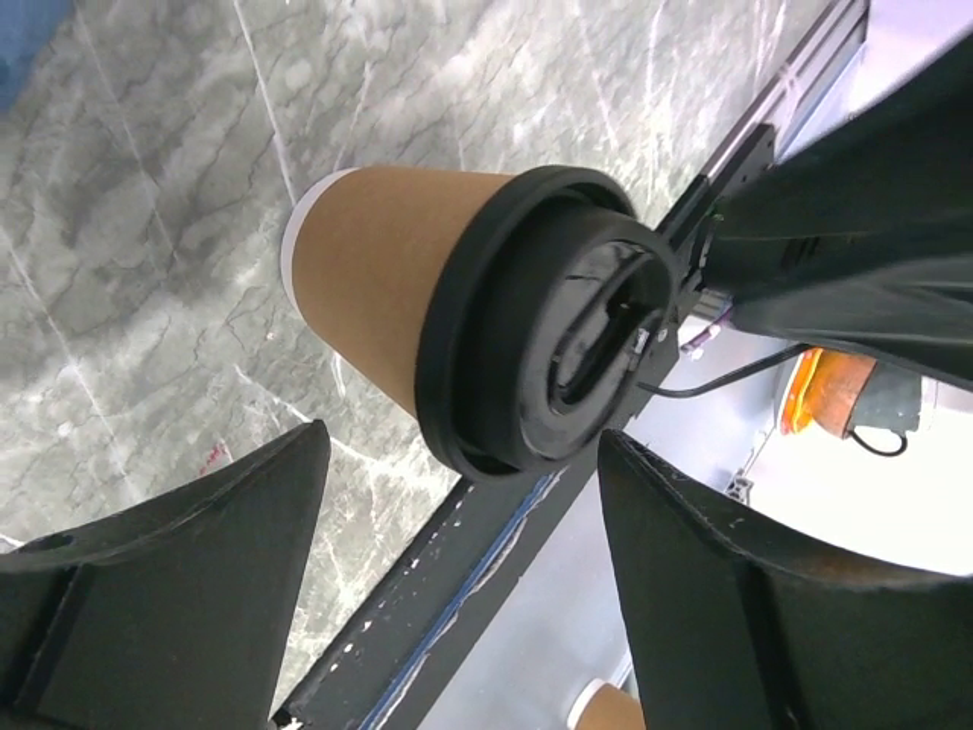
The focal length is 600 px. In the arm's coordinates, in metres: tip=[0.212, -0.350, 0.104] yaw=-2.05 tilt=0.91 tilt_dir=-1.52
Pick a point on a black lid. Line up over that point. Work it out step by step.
Black lid: at (555, 292)
Going straight down, the gripper lands at: (460, 439)
Offset right in the image ≈ 0.013 m
Offset up in the image ≈ 0.040 m
Image right, in the arm's axes = (cos(yaw), sin(yaw)) = (cos(-2.05), sin(-2.05)) = (-0.461, -0.887)
Image up, in the arm's axes = (-sin(yaw), cos(yaw)) = (0.887, -0.461)
Move = offset right · image right + offset up · image up = 0.013 · (-0.461, -0.887) + 0.040 · (0.887, -0.461) = (0.029, -0.030) m
Goal = tip + move = (0.212, -0.350) + (0.029, -0.030) = (0.241, -0.380) m
Distance to move = √(0.029² + (-0.030)²) = 0.042 m
Lined up to begin with (within 0.02 m)? 0.042 ≥ 0.02, so no
